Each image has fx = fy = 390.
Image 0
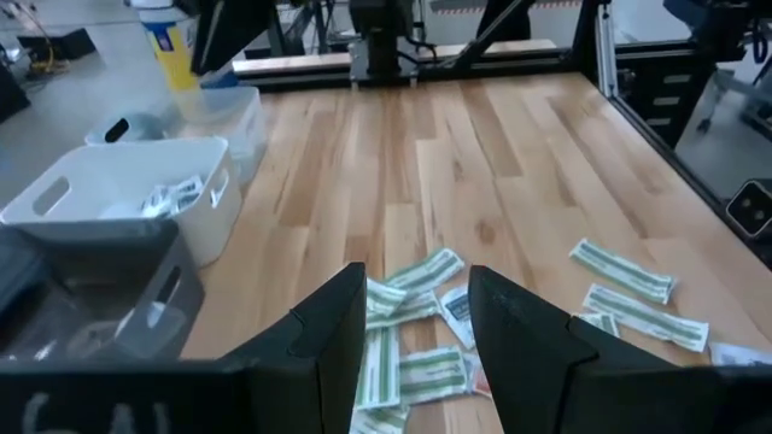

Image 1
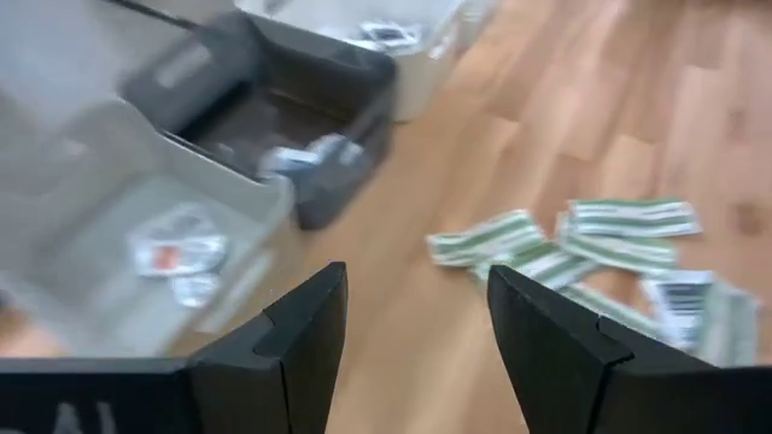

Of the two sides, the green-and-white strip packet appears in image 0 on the right.
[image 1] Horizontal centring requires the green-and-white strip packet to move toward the left.
